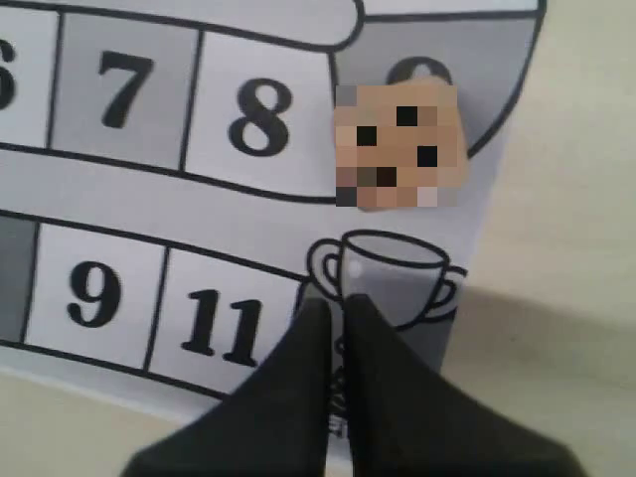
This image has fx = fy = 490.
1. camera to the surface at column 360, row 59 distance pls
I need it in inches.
Depth: 5.6 inches.
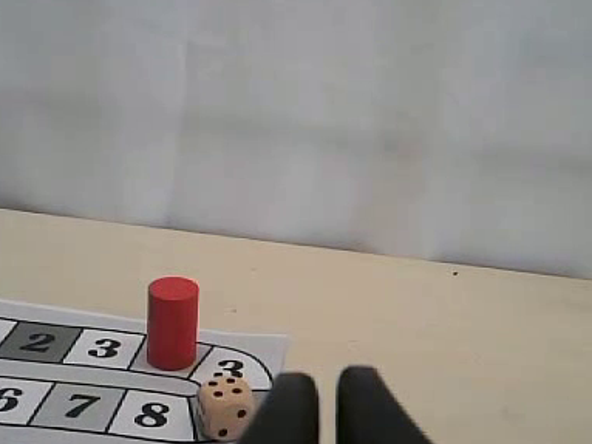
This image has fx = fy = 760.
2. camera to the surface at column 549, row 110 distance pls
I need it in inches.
Depth: 25.7 inches.
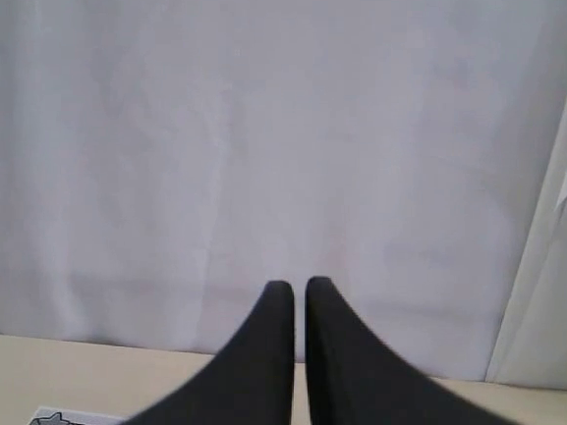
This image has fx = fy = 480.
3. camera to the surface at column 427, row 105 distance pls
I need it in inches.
Depth: 26.4 inches.
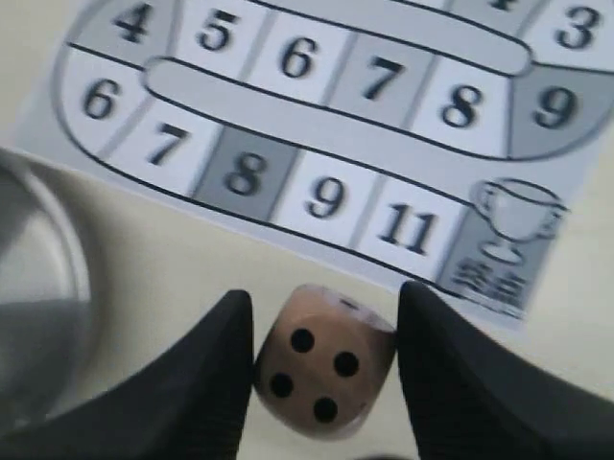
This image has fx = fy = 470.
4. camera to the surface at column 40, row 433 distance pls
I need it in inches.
Depth: 2.4 inches.
